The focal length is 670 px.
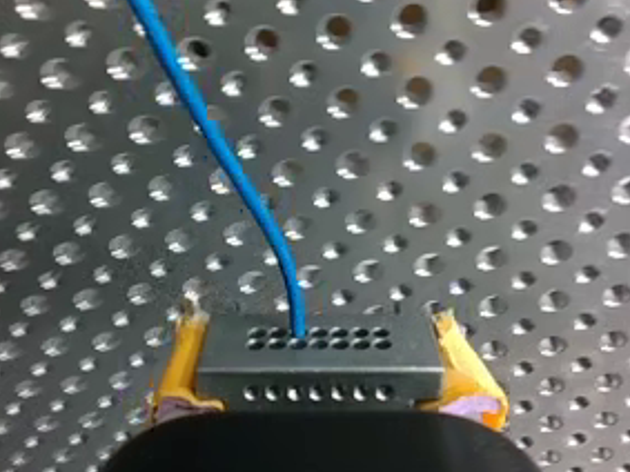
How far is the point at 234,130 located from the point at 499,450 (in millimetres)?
141

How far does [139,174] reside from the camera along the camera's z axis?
0.211 meters

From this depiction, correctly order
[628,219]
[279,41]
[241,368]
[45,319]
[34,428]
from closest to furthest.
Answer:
[241,368], [279,41], [628,219], [45,319], [34,428]

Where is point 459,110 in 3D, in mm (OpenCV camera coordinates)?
(42, -36, 194)

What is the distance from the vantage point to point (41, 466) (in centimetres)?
29.3

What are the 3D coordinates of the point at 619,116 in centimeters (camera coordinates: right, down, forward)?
(8.6, -3.4, 19.2)

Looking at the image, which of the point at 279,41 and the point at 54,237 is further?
the point at 54,237

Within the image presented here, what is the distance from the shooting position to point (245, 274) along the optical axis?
0.231 m

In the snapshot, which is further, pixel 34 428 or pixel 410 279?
pixel 34 428

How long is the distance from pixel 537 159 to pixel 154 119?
4.52 inches

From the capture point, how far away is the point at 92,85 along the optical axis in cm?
19.6

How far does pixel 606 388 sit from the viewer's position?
25.0 cm

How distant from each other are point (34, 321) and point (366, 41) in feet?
0.518

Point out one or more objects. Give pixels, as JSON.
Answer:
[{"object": "blue cable", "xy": [219, 150]}]

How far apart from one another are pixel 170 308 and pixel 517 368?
0.130 m

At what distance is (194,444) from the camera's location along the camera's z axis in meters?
0.080

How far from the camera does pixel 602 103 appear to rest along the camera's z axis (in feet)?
0.630

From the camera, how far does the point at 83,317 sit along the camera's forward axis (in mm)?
245
